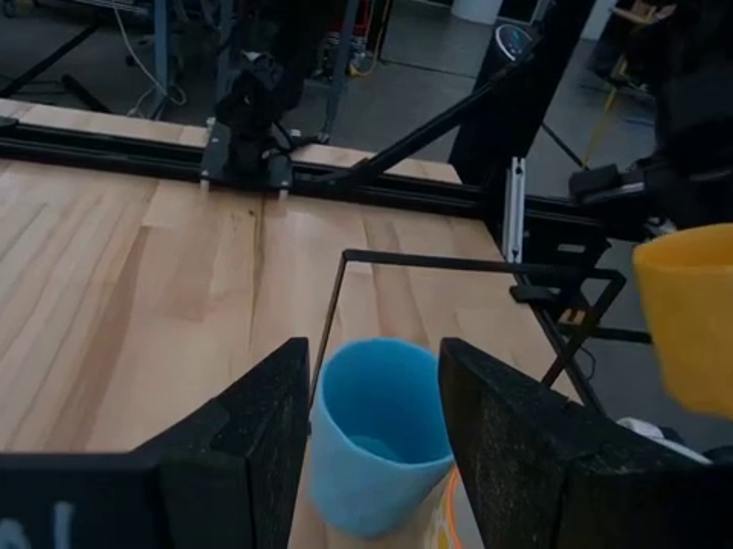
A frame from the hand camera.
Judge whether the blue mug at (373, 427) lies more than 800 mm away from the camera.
no
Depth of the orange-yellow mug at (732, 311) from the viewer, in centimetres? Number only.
21.4
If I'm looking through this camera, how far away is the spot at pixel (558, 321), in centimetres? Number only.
61.9
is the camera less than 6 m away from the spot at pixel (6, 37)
yes
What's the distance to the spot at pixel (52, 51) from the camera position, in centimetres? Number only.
330.1
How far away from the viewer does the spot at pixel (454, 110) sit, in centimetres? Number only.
68.7
